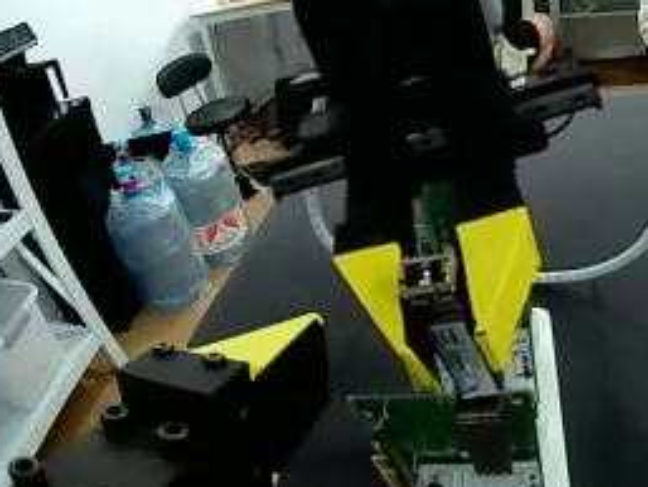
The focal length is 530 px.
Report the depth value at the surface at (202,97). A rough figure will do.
roughly 270 centimetres
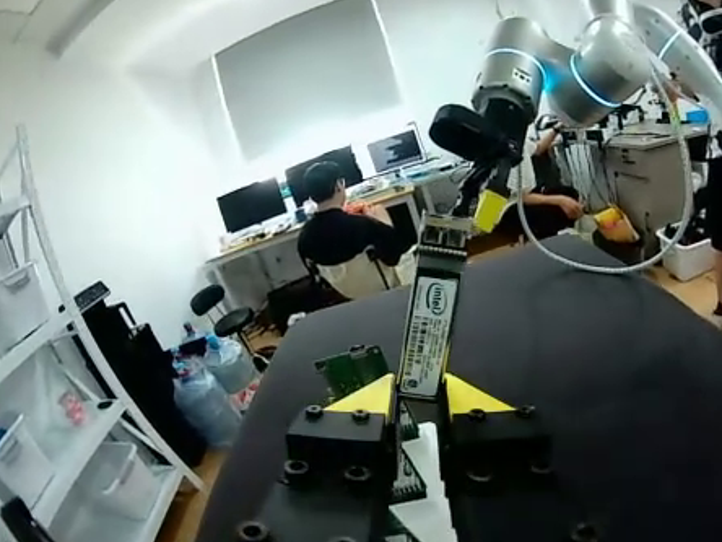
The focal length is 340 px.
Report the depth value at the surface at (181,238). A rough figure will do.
roughly 247 centimetres
